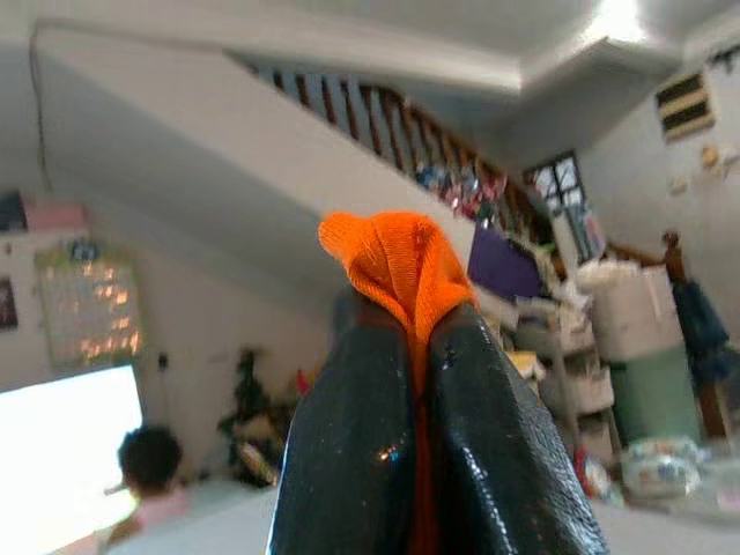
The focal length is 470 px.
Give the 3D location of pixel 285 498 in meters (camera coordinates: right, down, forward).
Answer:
(-0.011, 0.028, 0.059)

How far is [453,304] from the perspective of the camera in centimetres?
8.1

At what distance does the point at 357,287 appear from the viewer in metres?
0.084

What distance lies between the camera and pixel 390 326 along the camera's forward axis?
7.5 centimetres

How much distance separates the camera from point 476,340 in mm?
71

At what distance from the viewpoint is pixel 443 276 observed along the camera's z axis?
8.2 centimetres

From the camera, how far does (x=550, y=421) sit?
0.205 ft

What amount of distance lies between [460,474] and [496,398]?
0.011 metres

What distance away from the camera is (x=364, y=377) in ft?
0.211

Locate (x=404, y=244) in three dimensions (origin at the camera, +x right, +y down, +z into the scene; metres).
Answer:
(0.006, -0.006, 0.084)

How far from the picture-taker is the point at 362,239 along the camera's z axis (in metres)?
0.085

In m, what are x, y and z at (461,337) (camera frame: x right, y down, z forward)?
(0.014, 0.009, 0.072)

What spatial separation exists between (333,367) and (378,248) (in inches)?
0.97

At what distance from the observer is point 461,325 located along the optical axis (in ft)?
0.245
